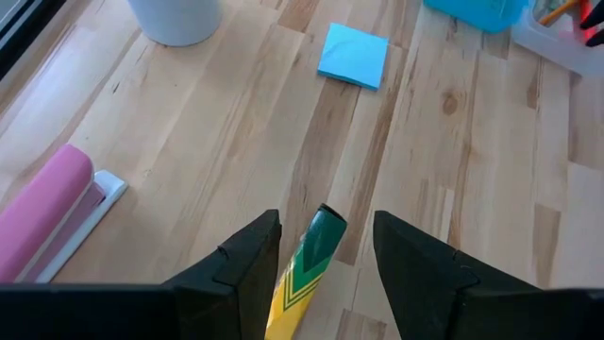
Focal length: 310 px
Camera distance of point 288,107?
The camera is 13.8 inches from point 288,107.
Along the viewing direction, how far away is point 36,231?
The camera is 8.3 inches from point 36,231.
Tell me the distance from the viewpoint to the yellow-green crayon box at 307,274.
It's about 9.1 inches away.
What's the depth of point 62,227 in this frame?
9.4 inches, roughly.
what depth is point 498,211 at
It's roughly 13.5 inches from the lens.
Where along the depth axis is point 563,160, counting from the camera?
It's roughly 14.8 inches from the lens.
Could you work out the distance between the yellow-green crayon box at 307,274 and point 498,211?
~9.7 inches
